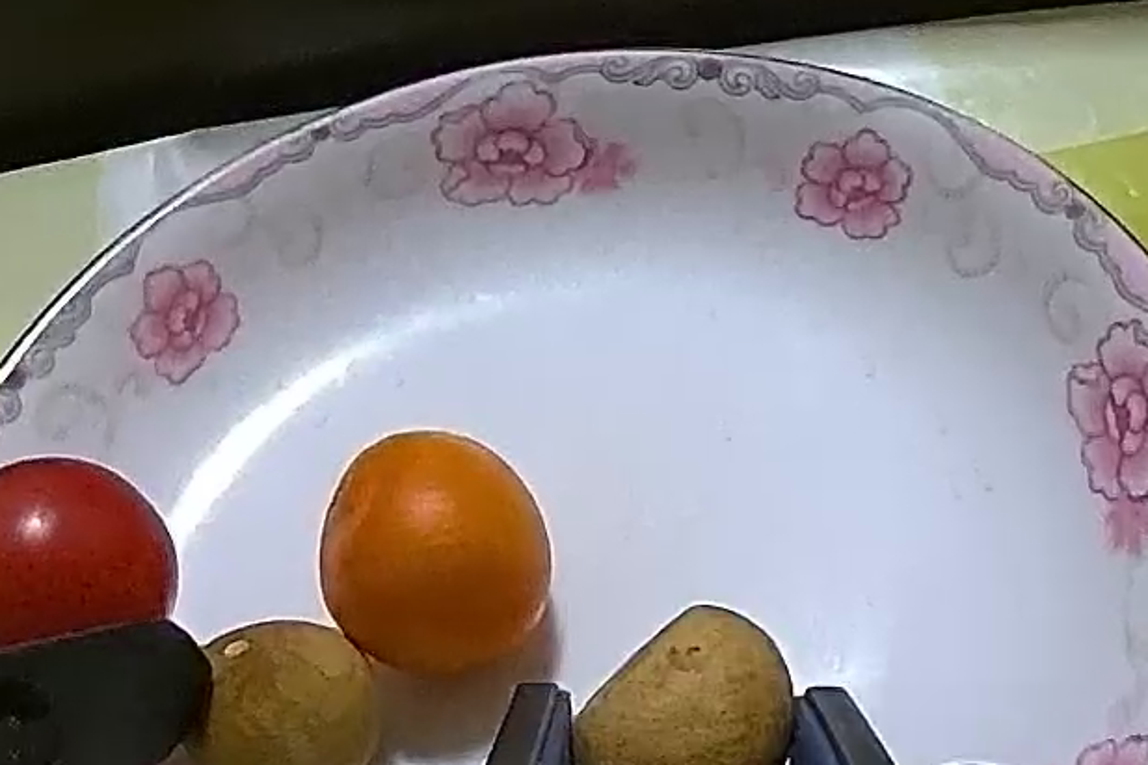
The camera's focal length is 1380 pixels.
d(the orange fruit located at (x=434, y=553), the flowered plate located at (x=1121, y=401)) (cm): 9
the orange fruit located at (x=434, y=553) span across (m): 0.03
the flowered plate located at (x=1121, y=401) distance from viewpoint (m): 0.18
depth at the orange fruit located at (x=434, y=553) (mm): 170
